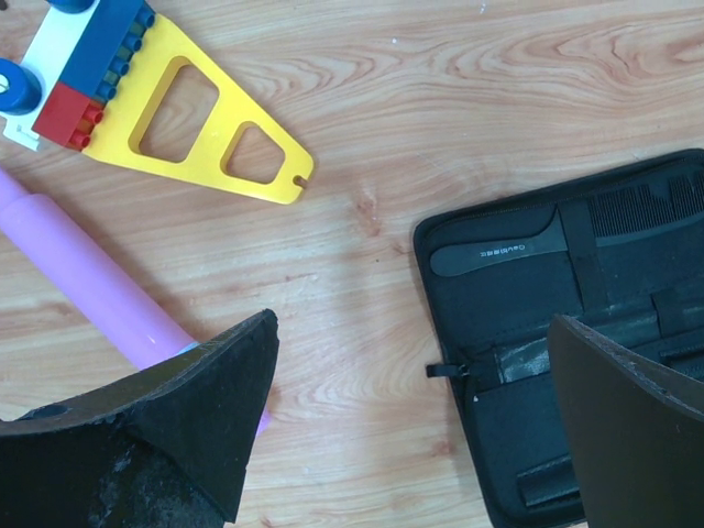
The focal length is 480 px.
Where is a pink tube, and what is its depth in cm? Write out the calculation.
Location: (46, 235)
Edge pixels: (56, 285), (96, 244)
Apparent size = √((96 - 56)² + (285 - 244)²) = 57 px
True size ≈ 3.2 cm
Depth = focal length · true size / apparent size = 480 · 3.2 / 57 = 26.9 cm
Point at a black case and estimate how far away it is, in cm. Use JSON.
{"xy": [646, 277], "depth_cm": 32.5}
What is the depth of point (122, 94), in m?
0.283
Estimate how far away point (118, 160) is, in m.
0.286
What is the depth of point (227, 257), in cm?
31.5
